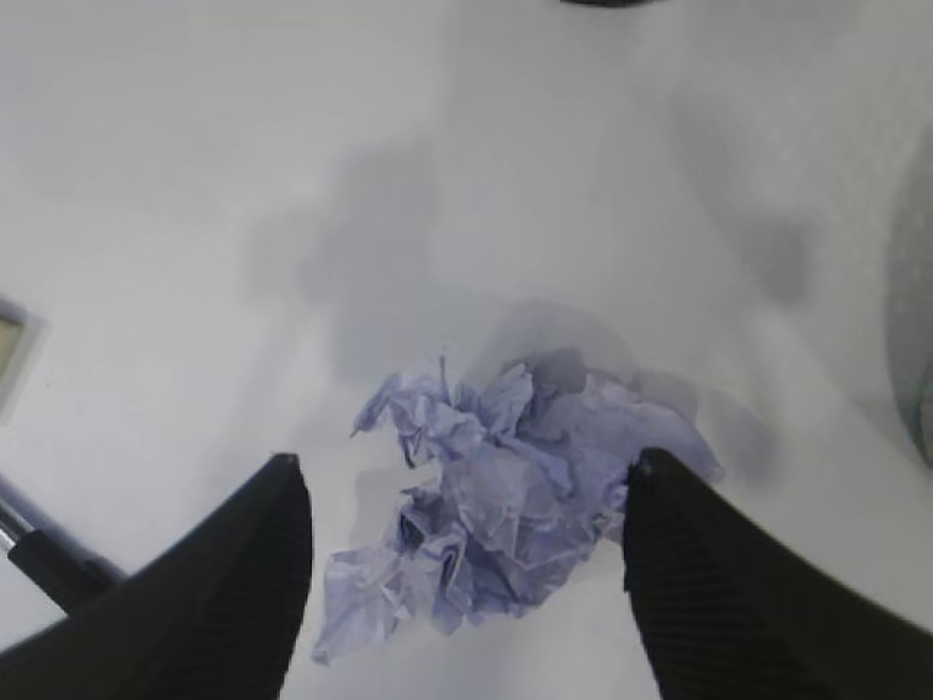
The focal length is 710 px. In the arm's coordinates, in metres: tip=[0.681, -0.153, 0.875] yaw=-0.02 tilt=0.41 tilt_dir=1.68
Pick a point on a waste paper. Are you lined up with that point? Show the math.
Waste paper: at (510, 502)
Spot straight below the gripper: (468, 434)
Error right in the image ~ 0.009 m
Error up in the image ~ -0.014 m
Image right, in the arm's axes = (cos(yaw), sin(yaw)) = (cos(-0.02), sin(-0.02)) = (1.000, -0.020)
Image up, in the arm's axes = (-sin(yaw), cos(yaw)) = (0.020, 1.000)
Move = error right * image right + error up * image up = 0.009 * (1.000, -0.020) + (-0.014) * (0.020, 1.000) = (0.009, -0.014) m
New position = tip + move = (0.681, -0.153) + (0.009, -0.014) = (0.690, -0.167) m
Length of the move = sqrt(0.009**2 + (-0.014)**2) = 0.017 m
Lined up (within 0.02 m)? 0.017 < 0.02, so yes
